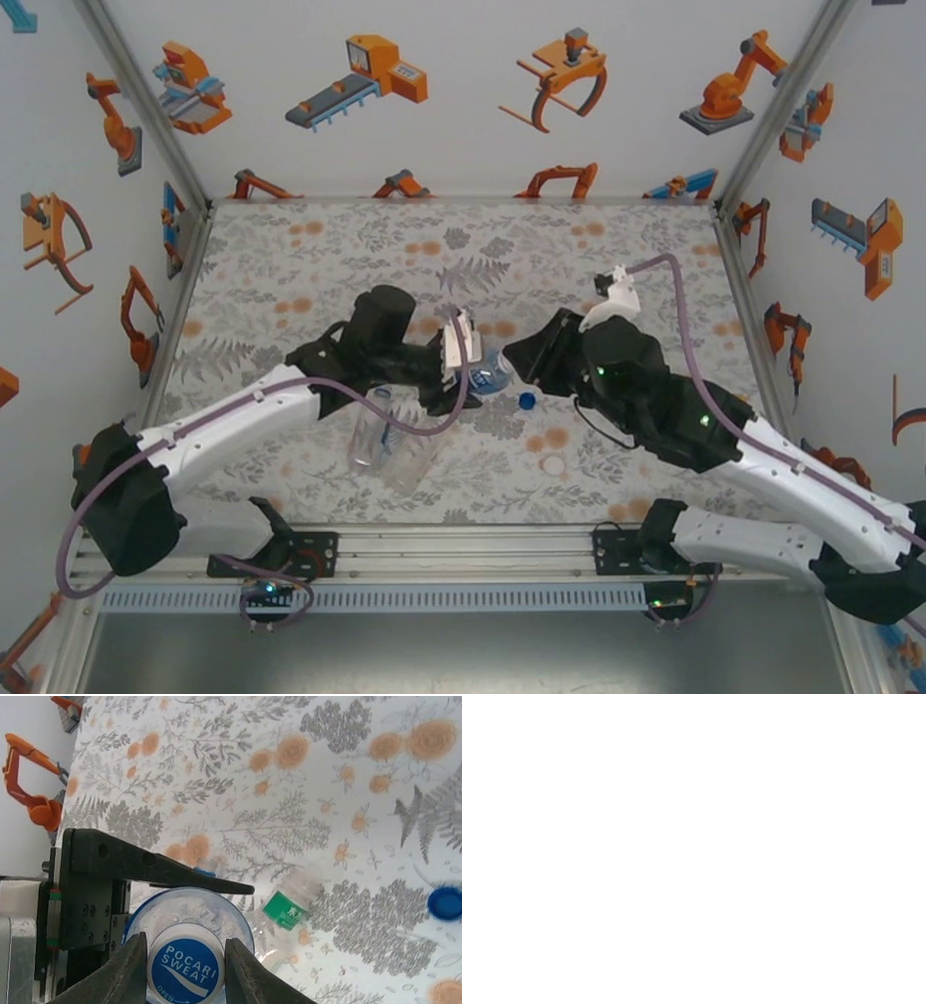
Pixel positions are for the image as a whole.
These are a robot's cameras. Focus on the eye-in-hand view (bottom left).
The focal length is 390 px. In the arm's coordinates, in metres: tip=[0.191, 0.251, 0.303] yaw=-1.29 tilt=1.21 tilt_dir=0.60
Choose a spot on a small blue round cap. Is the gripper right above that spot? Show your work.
Small blue round cap: at (448, 903)
Going straight down, the gripper lands at: (187, 945)
Error right in the picture ≈ 0.053 m
Error up in the picture ≈ 0.053 m
Picture right, in the arm's axes = (cos(yaw), sin(yaw)) = (cos(-1.29), sin(-1.29)) = (0.277, -0.961)
Picture up, in the arm's axes = (-sin(yaw), cos(yaw)) = (0.961, 0.277)
Move = error right * picture right + error up * picture up = 0.053 * (0.277, -0.961) + 0.053 * (0.961, 0.277) = (0.066, -0.036) m
Goal = tip + move = (0.191, 0.251) + (0.066, -0.036) = (0.257, 0.215) m
Distance to move = sqrt(0.066^2 + (-0.036)^2) = 0.075 m
Lined up (within 0.02 m)? 0.075 >= 0.02, so no
